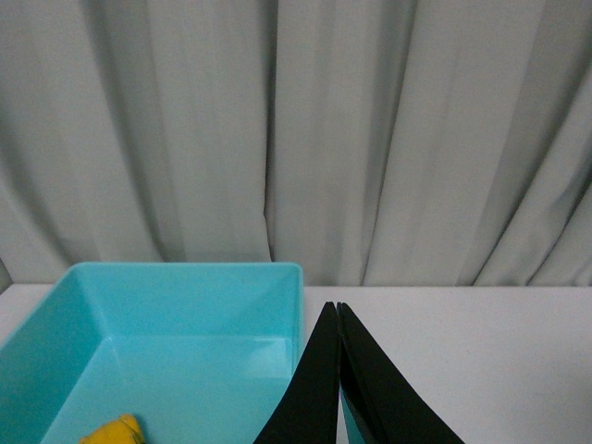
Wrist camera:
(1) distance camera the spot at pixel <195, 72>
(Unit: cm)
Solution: I'd estimate 35.0 cm.
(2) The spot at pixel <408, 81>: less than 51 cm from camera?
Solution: Yes.
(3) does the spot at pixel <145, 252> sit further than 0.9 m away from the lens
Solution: No.
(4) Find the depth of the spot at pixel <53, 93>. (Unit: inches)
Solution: Depth: 14.3 in.
